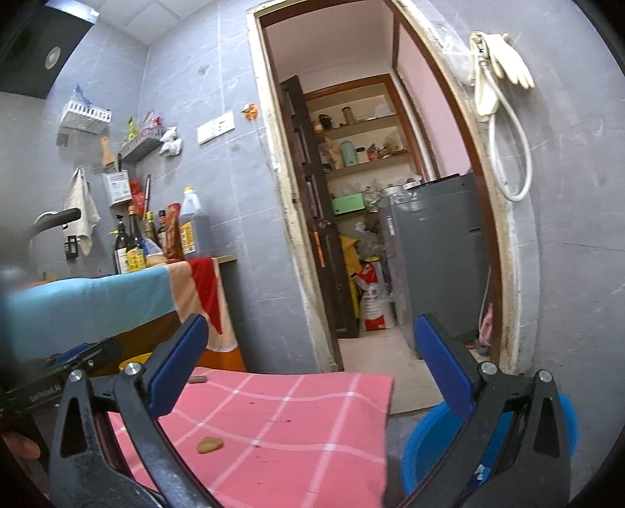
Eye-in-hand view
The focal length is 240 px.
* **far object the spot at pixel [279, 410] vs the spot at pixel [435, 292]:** the spot at pixel [435, 292]
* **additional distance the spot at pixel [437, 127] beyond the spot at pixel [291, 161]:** 47 cm
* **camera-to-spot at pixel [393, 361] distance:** 112 cm
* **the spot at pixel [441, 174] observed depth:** 152 cm
